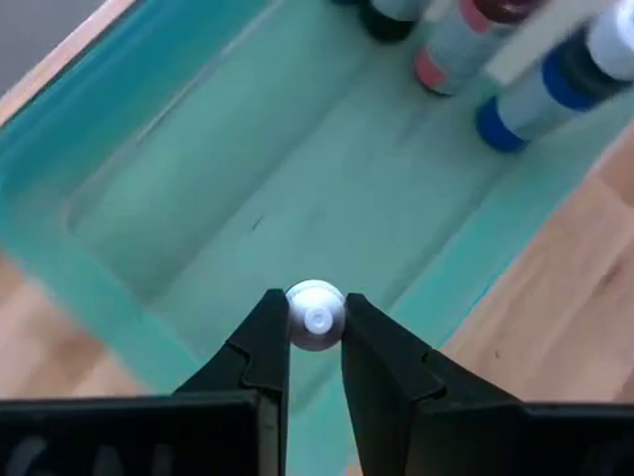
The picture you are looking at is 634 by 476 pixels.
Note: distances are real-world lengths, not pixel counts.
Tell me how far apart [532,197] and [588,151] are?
0.155 ft

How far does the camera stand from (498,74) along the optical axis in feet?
0.866

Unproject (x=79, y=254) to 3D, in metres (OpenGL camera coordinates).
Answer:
(-0.125, -0.009, -0.216)

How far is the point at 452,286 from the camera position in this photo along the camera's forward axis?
24.1cm

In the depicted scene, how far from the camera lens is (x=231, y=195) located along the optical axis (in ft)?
0.761

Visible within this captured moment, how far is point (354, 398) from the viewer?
0.288 ft

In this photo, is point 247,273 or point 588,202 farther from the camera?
point 588,202

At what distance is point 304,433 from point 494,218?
15.7 centimetres

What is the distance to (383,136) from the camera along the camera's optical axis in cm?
24.8

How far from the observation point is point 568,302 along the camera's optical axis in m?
0.249

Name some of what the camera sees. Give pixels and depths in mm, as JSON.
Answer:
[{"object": "bottle", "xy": [315, 317], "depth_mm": 96}]

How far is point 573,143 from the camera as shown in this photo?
0.865 feet

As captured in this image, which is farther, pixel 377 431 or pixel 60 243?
pixel 60 243

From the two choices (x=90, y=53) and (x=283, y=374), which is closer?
(x=283, y=374)

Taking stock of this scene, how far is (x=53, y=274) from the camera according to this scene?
0.213 m

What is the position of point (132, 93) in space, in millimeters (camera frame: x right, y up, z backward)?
(-104, 81, -233)

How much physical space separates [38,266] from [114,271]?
39 mm

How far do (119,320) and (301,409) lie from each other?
0.105 m
